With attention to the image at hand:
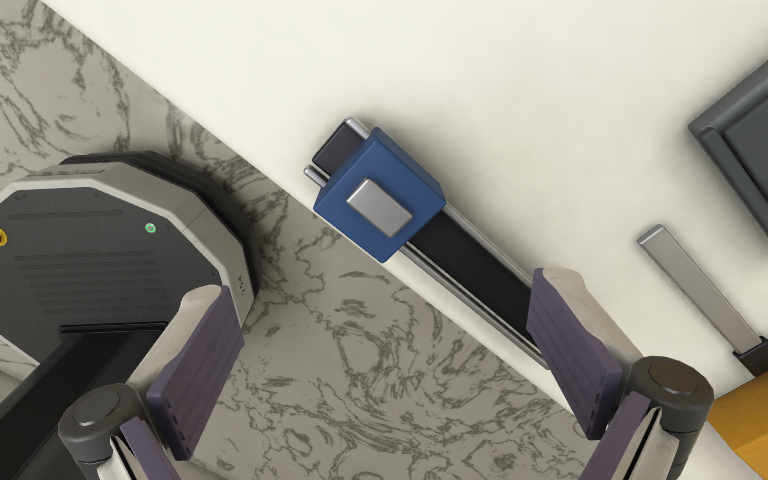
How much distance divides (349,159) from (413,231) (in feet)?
0.167

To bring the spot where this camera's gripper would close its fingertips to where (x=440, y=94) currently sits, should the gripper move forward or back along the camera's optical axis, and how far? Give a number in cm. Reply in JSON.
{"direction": "forward", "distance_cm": 8.8}

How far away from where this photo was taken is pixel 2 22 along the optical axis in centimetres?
83.9

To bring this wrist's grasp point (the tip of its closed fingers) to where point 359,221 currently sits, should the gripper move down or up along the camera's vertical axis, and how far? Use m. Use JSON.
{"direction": "up", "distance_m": 0.031}

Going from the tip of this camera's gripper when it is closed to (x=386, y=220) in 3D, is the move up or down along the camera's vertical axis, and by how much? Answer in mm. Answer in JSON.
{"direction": "up", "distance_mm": 32}

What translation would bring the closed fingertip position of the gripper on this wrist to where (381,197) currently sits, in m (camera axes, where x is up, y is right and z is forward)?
(0.043, -0.001, 0.066)

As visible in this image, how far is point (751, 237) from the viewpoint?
0.869ft

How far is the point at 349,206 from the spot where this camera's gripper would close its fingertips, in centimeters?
8.4

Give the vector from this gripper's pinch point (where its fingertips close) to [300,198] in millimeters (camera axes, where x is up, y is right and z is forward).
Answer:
(48, -52, 120)

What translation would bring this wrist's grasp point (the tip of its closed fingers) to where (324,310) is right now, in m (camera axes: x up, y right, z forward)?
(-0.184, -0.173, 1.049)

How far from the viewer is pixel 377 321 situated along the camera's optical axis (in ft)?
3.946

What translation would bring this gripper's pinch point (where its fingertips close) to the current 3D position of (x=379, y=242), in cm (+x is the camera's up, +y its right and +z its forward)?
(2.0, -0.2, 8.2)

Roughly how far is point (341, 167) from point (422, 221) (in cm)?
5.3

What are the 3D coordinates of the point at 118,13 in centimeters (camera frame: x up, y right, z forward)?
(11.4, -13.4, 20.5)

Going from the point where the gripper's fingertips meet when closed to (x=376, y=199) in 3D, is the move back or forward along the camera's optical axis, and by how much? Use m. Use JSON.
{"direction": "forward", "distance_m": 0.066}

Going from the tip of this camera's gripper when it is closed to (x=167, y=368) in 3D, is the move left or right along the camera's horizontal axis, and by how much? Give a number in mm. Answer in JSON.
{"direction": "left", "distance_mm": 52}

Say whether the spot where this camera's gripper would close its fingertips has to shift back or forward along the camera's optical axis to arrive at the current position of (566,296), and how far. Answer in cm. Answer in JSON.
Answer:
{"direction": "back", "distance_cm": 2.2}

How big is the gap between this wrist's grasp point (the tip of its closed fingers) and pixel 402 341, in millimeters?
1142

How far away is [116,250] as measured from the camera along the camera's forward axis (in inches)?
31.46

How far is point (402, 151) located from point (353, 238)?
2.10 inches
